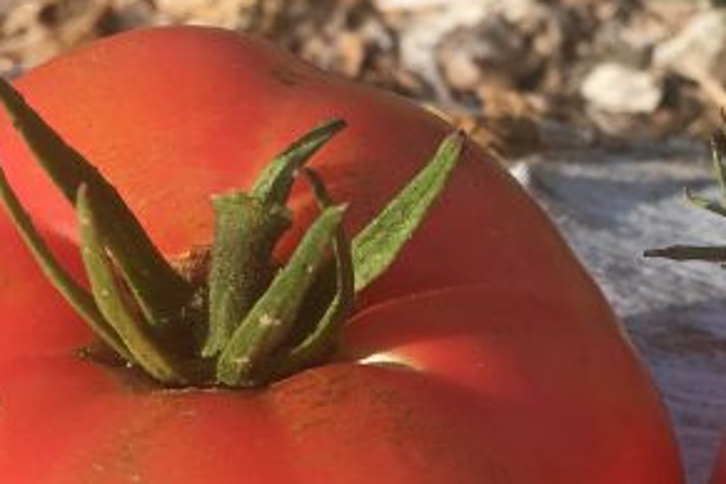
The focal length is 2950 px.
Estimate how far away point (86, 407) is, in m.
0.311
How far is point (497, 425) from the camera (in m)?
0.317
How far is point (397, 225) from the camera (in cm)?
31.6
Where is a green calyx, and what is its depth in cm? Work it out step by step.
Position in the image: (235, 270)
Edge pixels: (26, 240), (385, 270)
Apparent size = √((385 - 26)² + (270 - 240)²) = 360 px
Real size ≈ 3.8 cm
Distance from the camera = focal length × real size / apparent size = 2950 × 3.8 / 360 = 31.1 cm
